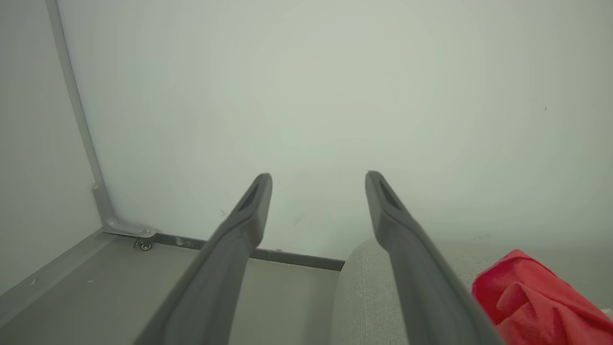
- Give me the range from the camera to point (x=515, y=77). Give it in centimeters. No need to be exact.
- 54 cm
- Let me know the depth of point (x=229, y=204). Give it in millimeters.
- 834 mm
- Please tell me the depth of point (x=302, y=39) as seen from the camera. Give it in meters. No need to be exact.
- 0.59 m
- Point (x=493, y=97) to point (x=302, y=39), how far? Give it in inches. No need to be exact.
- 19 in
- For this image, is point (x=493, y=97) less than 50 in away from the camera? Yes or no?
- yes
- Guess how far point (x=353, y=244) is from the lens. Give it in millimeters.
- 815 mm
